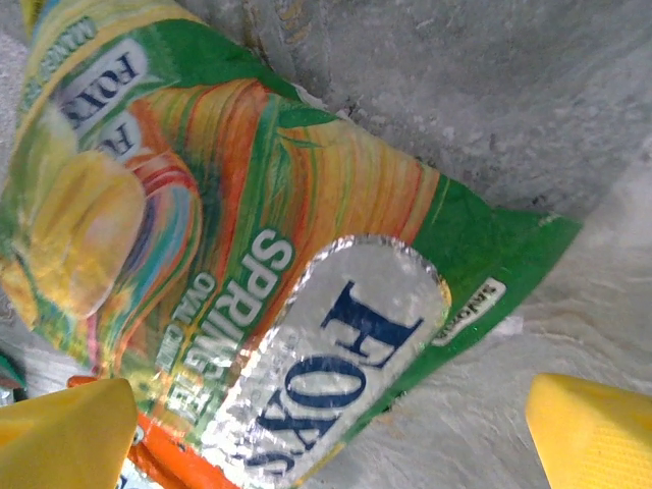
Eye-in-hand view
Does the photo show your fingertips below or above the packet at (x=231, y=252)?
Below.
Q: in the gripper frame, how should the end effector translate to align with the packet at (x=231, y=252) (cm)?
Left: 2.3 centimetres, up: 3.1 centimetres.
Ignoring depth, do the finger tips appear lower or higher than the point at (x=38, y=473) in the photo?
Higher.
